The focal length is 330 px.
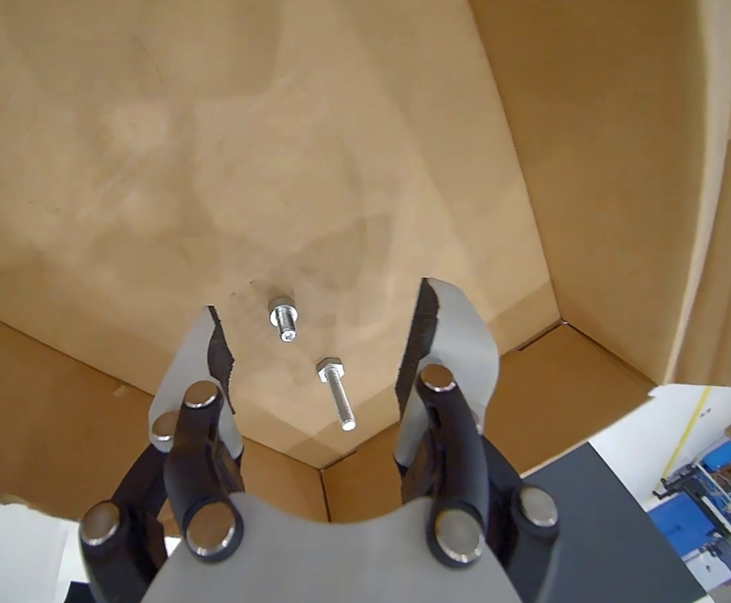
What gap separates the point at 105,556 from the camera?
58 millimetres

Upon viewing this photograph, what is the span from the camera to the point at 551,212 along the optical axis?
0.503 feet

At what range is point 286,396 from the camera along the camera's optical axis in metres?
0.184

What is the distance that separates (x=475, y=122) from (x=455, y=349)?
92 mm

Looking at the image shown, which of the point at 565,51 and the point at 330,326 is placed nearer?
the point at 565,51

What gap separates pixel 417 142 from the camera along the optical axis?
0.416ft

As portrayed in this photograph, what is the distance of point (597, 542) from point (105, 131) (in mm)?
886

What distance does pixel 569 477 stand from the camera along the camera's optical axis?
2.262ft

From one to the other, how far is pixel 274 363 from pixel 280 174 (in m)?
0.094

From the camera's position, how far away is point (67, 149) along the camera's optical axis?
0.090 meters

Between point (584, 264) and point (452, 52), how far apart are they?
4.29 inches

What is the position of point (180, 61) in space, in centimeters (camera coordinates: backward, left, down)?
(-8.9, 5.3, -6.9)

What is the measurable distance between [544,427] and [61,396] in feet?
0.774

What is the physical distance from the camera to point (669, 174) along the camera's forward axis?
0.317ft

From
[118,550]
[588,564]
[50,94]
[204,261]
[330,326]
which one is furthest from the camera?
[588,564]

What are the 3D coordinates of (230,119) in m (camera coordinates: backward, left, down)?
(-0.102, 0.044, -0.058)

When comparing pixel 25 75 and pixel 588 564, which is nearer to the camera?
pixel 25 75

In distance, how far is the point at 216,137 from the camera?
0.339 ft

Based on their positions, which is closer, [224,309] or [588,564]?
[224,309]

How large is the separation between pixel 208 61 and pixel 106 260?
0.253ft

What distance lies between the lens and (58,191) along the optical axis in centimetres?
9.6

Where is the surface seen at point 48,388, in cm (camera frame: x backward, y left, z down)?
(-11.5, 12.5, 3.4)

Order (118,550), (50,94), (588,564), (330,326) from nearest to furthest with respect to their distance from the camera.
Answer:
(118,550) → (50,94) → (330,326) → (588,564)
